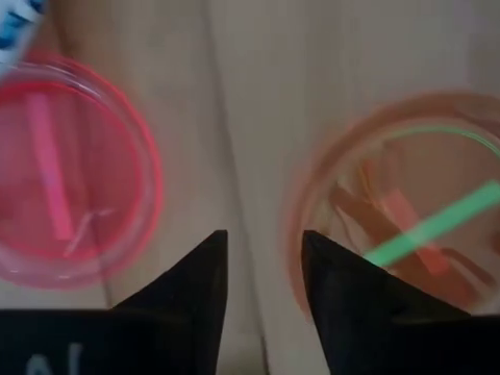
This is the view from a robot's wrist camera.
> Measure how far the green glint at [448, 216] is from the gripper's fingertips. [inches]
5.5
> Should the hand be moved left or right to match up with the red plate at [40, 171]?
left
